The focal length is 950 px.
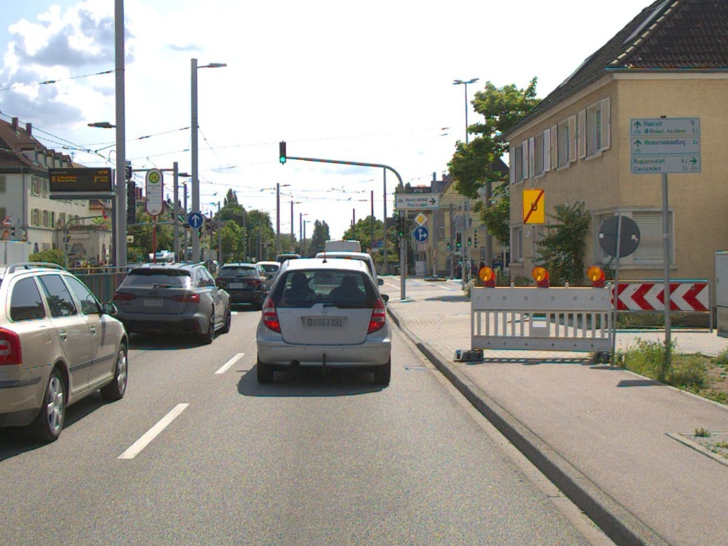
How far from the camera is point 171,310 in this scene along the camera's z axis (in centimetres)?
1707

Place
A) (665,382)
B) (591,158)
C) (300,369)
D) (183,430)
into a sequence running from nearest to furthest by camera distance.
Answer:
1. (183,430)
2. (665,382)
3. (300,369)
4. (591,158)

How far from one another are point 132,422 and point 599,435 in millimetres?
4327

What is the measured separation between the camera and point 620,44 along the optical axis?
30.6 meters

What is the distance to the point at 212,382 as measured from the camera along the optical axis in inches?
486

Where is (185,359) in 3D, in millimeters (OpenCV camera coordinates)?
(-2870, 1332, 15243)

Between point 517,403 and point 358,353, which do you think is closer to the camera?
point 517,403

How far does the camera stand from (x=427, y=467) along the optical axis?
726 cm

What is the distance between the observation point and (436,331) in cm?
2162

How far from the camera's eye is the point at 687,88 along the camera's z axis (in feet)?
81.5

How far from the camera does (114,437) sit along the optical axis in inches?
329

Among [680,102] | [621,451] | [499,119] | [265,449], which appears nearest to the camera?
[621,451]

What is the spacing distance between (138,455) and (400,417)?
3049mm

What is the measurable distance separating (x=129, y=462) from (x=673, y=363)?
28.1 feet

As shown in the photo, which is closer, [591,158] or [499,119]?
[591,158]

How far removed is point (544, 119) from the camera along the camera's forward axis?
104 feet

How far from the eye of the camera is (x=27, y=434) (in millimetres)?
7570

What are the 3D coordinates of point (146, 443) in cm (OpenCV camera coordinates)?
(-186, 139, 810)

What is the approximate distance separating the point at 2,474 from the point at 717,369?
31.8 ft

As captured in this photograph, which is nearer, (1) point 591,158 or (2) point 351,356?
(2) point 351,356

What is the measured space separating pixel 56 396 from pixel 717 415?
593 cm

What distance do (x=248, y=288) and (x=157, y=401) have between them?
63.5ft

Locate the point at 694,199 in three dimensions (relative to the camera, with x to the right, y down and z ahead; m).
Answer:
(8.53, -1.81, 24.90)
